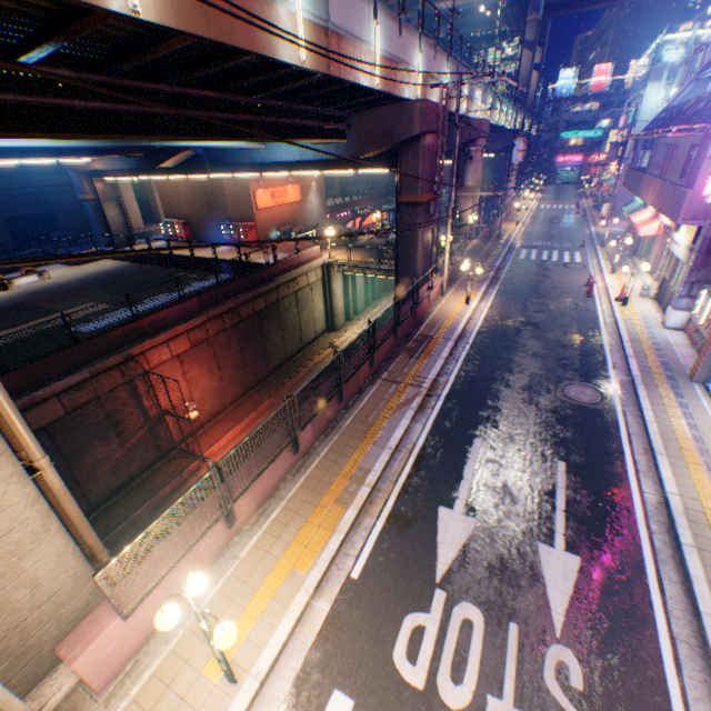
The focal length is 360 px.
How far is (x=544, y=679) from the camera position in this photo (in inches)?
220

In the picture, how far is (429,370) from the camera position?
43.5 feet

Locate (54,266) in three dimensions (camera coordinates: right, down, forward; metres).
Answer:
(-25.32, -7.54, 29.95)

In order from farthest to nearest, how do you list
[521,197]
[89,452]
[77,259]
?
[521,197]
[89,452]
[77,259]

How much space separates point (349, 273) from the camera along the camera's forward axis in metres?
29.7

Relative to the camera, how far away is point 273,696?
554cm

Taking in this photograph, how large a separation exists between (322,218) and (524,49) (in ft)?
123

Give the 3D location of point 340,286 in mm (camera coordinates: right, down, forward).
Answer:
(-1250, -5789, 29641)

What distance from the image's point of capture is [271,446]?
7.96 m

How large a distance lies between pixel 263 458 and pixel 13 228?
49.2 meters

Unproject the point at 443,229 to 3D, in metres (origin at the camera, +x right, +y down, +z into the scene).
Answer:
(17.27, -24.65, 69.50)

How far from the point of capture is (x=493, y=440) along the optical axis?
10219 millimetres

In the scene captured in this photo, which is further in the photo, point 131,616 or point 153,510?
point 153,510

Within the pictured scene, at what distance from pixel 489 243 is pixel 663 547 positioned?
27.7 m

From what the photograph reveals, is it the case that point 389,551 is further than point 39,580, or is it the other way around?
point 389,551

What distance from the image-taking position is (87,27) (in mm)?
6270

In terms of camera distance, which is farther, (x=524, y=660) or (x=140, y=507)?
(x=140, y=507)

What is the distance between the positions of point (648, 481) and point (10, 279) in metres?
12.4

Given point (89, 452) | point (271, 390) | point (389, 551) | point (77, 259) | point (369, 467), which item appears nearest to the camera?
point (77, 259)

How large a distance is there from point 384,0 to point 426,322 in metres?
12.2

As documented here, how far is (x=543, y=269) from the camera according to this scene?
24344 mm

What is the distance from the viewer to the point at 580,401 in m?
11.6

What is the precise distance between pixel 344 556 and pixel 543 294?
60.3 ft
